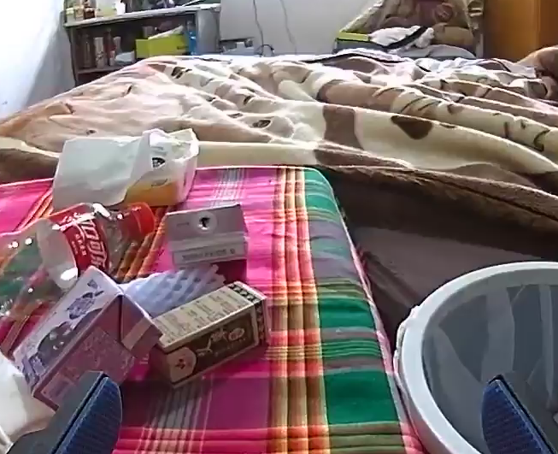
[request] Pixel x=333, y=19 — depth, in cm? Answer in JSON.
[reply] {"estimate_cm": 262.5}
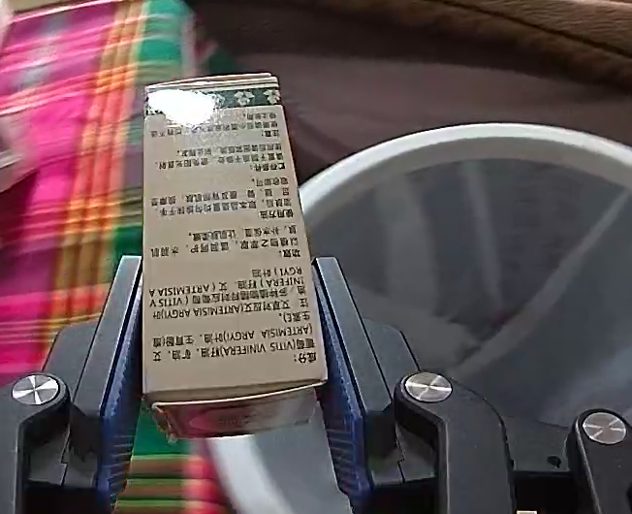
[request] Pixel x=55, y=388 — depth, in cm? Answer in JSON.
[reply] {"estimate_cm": 7.8}
